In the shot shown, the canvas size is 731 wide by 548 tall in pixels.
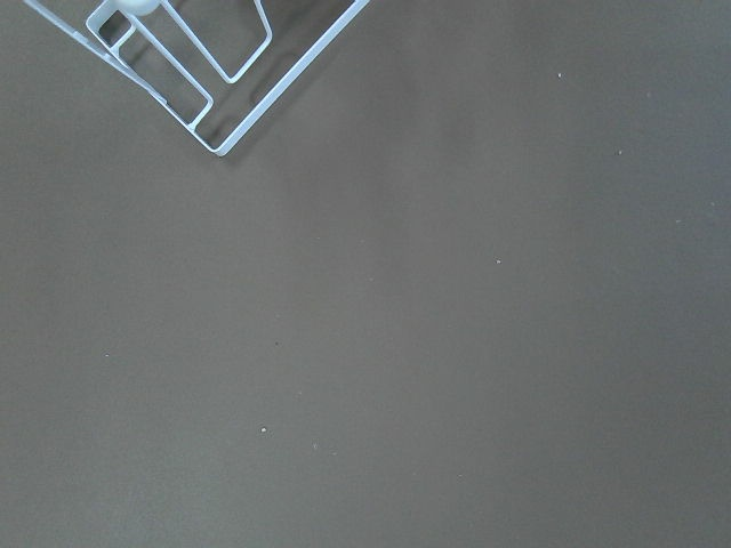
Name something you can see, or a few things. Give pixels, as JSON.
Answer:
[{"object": "white wire rack", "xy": [218, 80]}]

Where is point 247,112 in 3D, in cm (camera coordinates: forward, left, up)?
(37.1, 8.3, 11.5)

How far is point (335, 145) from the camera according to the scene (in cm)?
36.8

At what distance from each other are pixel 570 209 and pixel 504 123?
73 millimetres

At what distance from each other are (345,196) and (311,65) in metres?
0.094

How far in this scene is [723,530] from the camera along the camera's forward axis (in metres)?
0.358

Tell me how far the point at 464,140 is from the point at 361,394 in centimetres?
18.9

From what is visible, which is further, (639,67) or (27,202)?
(27,202)

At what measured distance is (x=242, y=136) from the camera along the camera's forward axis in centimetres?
37.1

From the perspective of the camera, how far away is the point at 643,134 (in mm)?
356

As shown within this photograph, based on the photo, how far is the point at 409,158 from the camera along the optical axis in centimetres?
36.5

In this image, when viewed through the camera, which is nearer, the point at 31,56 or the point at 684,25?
the point at 684,25

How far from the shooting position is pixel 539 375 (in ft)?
1.192

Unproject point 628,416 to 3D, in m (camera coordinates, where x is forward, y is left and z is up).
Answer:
(0.360, -0.178, -0.095)

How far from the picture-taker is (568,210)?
1.180 ft

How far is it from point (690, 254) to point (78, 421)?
0.444m

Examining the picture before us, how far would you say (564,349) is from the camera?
1.188 ft
